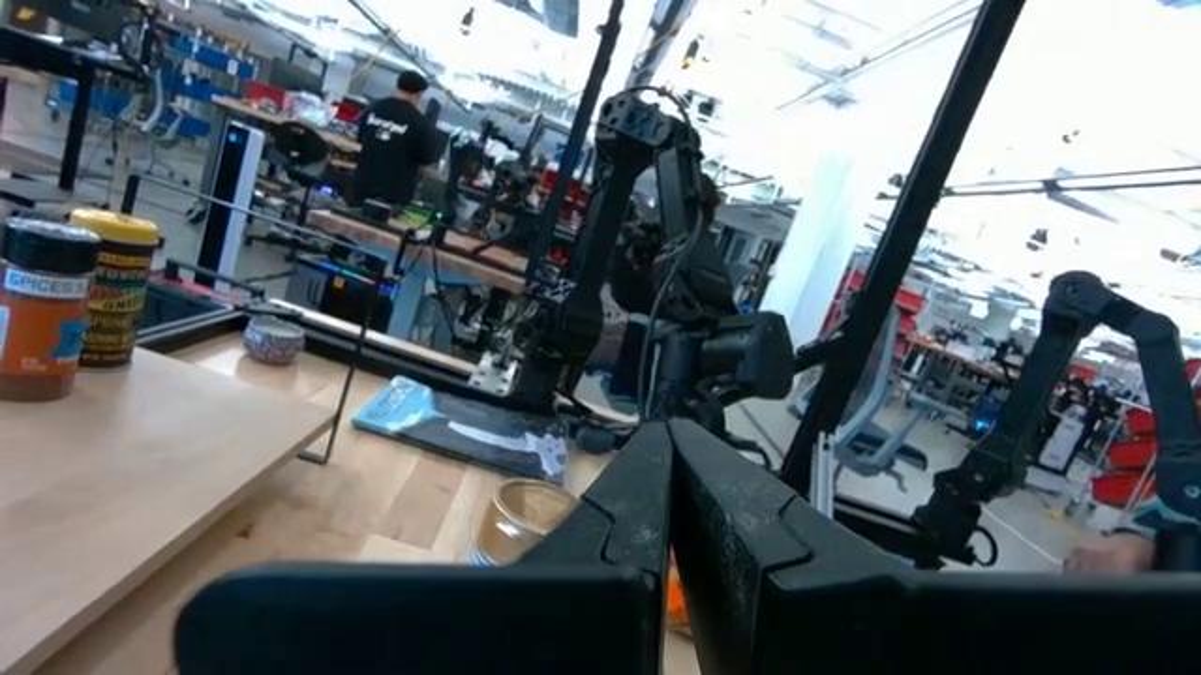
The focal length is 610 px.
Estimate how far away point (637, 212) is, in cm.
75.3
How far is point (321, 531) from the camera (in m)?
0.428
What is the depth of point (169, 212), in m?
3.621
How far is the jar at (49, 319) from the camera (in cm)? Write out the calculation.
Physical size: about 11.0 cm
Edge pixels: (49, 224), (49, 398)
Size in pixels = 398 - 224 = 174 px
Distance = focal length * physical size / size in pixels = 610 * 11.0 / 174 = 38.6 cm
